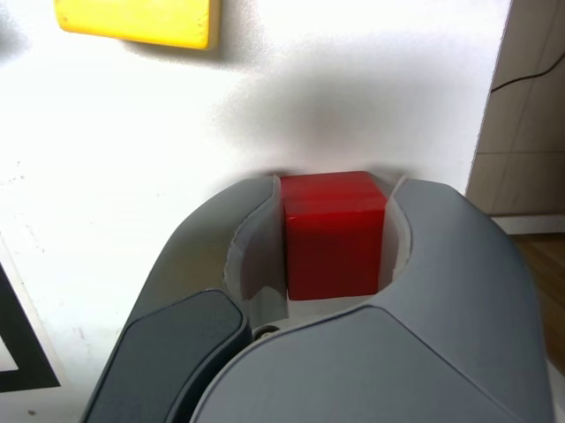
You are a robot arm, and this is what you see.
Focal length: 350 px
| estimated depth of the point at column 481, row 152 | 982 millimetres |
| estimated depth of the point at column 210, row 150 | 150 millimetres |
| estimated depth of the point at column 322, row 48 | 135 millimetres |
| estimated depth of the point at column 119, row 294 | 180 millimetres |
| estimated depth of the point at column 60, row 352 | 195 millimetres |
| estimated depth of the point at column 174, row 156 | 150 millimetres |
